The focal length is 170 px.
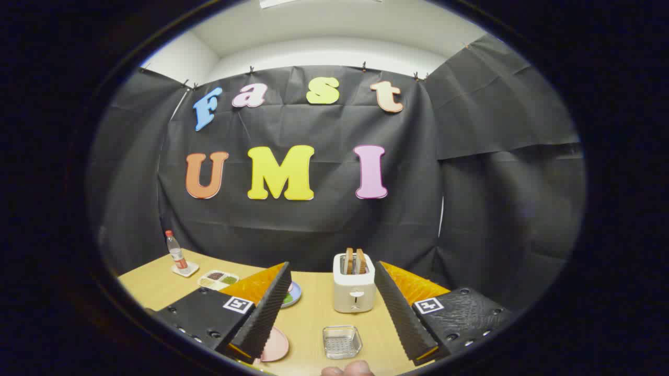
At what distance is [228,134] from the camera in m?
0.78

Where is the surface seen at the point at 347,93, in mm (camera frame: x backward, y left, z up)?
(-912, -55, 732)

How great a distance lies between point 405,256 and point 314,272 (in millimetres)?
504

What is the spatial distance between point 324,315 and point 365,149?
2.866 ft

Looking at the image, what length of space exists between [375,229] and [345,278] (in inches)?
19.63

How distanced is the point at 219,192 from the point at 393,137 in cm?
103.3

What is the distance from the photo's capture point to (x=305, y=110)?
0.87 meters

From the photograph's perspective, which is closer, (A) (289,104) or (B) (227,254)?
(B) (227,254)

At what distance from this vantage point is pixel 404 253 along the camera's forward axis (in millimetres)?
824

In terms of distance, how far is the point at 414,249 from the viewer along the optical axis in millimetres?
822

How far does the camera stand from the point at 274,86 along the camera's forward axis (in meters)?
0.85

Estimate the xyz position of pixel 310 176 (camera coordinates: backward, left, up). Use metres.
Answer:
(-0.837, 0.144, 0.086)

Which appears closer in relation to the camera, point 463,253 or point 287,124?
point 463,253

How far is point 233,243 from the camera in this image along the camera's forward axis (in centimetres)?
74.4

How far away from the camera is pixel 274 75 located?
85.0 centimetres

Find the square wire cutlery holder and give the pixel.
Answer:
(341, 342)

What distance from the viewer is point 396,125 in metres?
0.88

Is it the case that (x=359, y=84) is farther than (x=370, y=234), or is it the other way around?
(x=359, y=84)
